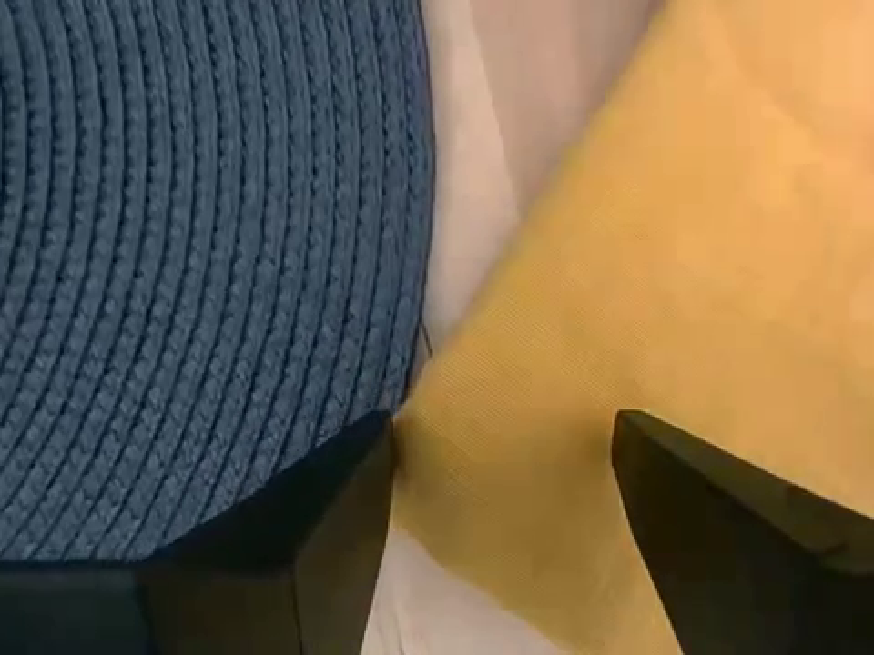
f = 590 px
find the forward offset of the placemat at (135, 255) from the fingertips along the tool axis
Roughly 0.023m.
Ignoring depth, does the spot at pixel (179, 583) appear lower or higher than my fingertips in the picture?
Lower.
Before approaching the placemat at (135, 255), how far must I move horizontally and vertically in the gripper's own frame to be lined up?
Left 0.076m; up 0.028m.
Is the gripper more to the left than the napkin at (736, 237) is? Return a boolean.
True
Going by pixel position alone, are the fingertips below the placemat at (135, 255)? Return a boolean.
True.
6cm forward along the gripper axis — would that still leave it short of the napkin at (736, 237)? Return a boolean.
False
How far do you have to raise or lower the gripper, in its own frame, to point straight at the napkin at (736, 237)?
Up 0.032m.
